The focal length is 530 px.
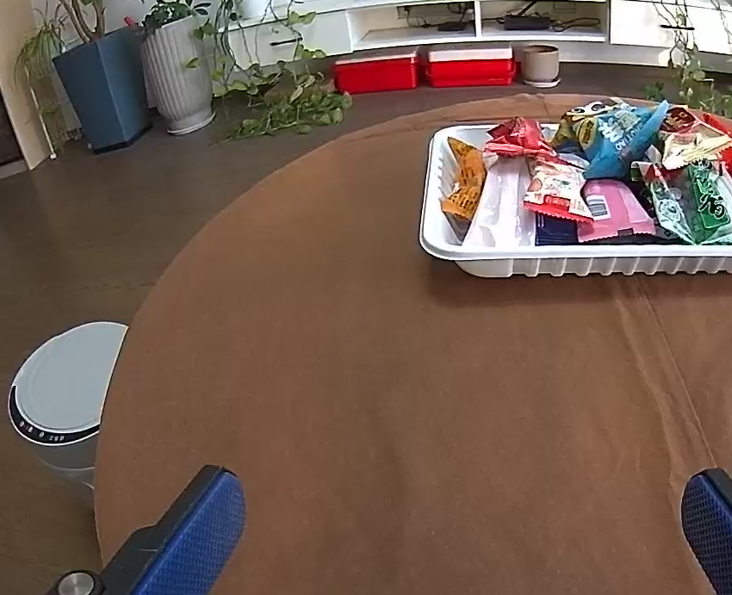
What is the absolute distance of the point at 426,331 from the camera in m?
0.275

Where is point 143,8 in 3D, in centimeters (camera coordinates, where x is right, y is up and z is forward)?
(-105.2, 128.0, 198.9)

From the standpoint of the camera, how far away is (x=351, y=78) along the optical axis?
6.722ft

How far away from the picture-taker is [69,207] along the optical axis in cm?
189.5

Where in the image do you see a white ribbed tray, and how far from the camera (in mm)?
[616,264], 275 mm

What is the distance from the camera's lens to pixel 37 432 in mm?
485

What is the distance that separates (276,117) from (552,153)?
179.8 centimetres

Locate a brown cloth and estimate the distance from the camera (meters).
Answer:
(479, 458), 0.209 meters

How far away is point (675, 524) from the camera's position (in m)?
0.163

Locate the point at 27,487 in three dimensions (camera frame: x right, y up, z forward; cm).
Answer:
(-70.7, -36.4, 87.3)

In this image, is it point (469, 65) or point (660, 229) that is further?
point (469, 65)

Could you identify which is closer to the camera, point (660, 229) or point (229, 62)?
point (660, 229)

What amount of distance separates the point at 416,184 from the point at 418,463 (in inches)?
9.84

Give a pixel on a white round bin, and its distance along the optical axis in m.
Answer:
[65,390], 0.532 m

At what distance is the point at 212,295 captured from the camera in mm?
337

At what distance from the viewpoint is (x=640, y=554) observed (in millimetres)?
158

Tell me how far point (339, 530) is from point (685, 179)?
274mm

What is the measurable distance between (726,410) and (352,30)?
2.003 m

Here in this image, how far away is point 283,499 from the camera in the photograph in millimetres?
211

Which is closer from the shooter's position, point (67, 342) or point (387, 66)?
point (67, 342)
